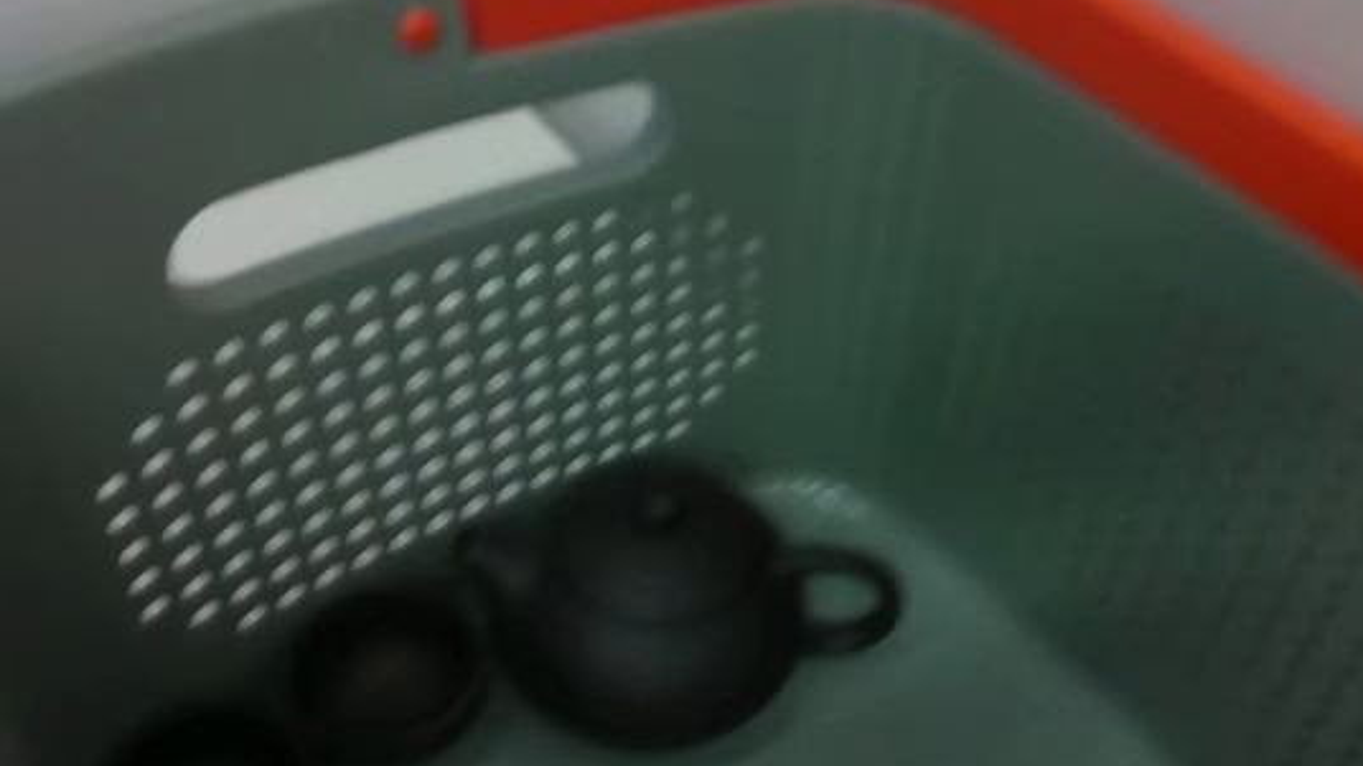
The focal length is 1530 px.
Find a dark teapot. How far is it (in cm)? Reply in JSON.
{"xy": [647, 604], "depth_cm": 35.0}
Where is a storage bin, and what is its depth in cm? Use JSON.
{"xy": [1224, 433], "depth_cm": 32.8}
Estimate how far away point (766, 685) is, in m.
0.362
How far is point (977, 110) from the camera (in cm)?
35.1
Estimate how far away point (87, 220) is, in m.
0.285
